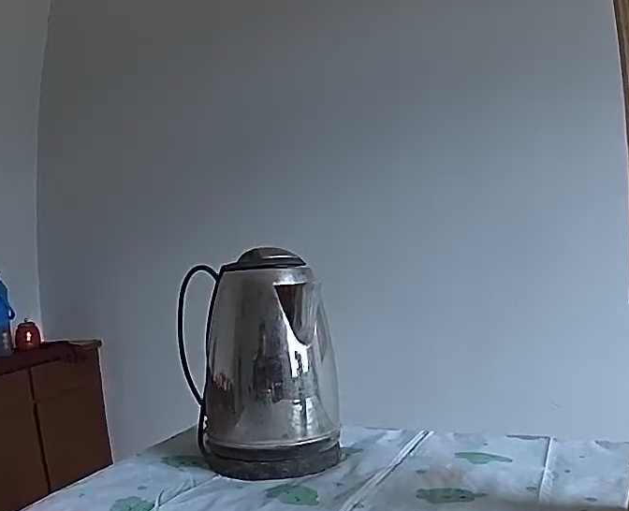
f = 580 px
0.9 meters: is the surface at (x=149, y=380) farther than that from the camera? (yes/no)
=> Yes.
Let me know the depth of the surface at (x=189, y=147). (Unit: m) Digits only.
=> 2.25
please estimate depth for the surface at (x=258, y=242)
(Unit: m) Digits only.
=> 2.10
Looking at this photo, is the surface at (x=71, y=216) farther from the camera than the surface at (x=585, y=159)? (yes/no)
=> Yes.
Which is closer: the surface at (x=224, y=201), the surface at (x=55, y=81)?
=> surface at (x=224, y=201)
